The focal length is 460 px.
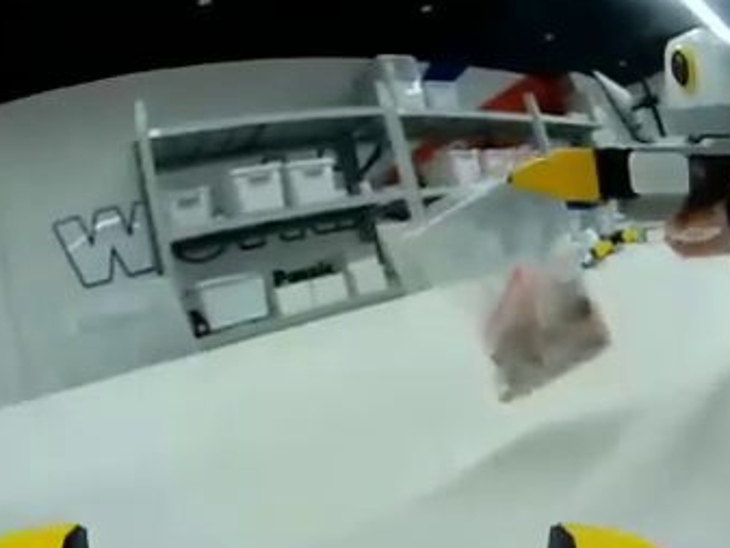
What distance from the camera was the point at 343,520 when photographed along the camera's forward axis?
20.3 cm

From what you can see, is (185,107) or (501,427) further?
(185,107)

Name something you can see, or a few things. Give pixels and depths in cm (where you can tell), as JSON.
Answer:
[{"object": "white table", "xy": [265, 462], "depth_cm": 30.3}, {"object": "clear resealable bag", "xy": [533, 293]}]

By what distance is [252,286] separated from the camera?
264.4 centimetres

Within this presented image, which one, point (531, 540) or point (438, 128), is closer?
point (531, 540)

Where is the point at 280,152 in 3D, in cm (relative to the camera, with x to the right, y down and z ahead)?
(-55.4, -83.0, 301.7)

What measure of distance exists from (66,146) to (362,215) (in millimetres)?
2129

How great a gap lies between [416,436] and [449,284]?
0.365 ft

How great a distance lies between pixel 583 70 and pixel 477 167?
2.577 m

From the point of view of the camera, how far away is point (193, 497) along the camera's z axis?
0.257 meters

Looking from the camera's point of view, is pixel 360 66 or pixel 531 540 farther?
pixel 360 66

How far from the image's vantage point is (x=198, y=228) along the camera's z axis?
91.64 inches

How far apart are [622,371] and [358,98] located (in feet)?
11.901

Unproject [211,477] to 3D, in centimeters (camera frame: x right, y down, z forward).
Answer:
(-10.7, 14.2, 28.7)

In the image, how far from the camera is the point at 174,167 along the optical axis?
8.751 feet

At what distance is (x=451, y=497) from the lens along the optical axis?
0.207 metres

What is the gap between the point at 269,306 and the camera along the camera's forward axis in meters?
2.739

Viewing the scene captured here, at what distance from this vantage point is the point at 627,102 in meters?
1.743
